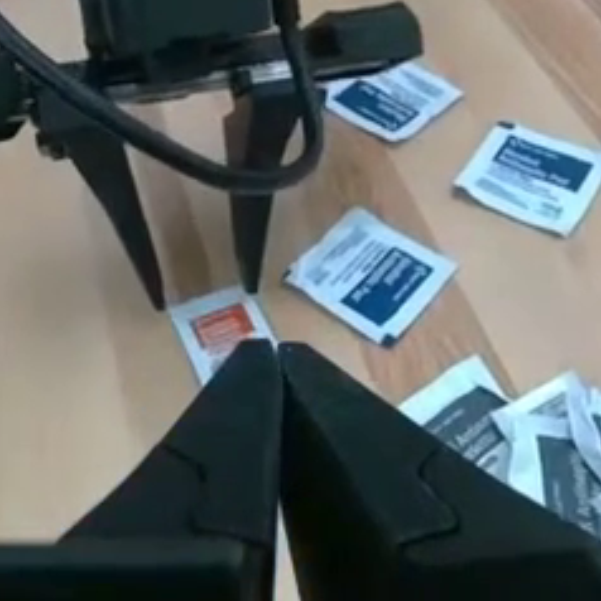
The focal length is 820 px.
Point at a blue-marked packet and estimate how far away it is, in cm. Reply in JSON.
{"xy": [374, 276], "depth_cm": 31.9}
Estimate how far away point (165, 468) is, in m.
0.070
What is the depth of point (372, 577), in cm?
6.5
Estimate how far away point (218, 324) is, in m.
0.314
